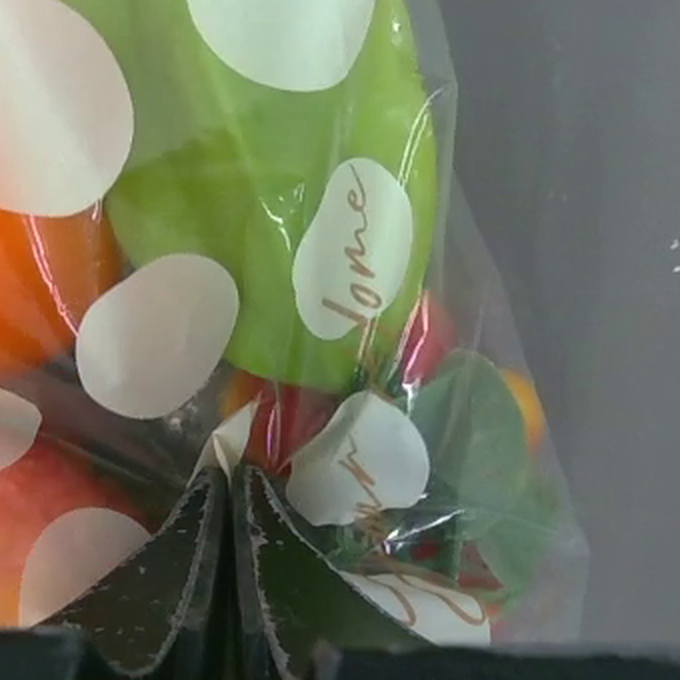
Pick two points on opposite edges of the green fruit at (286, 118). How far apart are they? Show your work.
Physical size ≈ 5.0 cm
Edge pixels: (129, 162), (422, 80)
Apparent size = √((422 − 129)² + (162 − 80)²) = 304 px
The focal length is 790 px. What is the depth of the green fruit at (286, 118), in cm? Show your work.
Depth = focal length × physical size / apparent size = 790 × 5.0 / 304 = 13.0 cm
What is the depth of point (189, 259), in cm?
12.7
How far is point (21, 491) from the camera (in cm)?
13.2
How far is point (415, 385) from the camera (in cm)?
14.4
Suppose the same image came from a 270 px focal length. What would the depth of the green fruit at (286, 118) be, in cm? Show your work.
Depth = focal length × physical size / apparent size = 270 × 5.0 / 304 = 4.4 cm
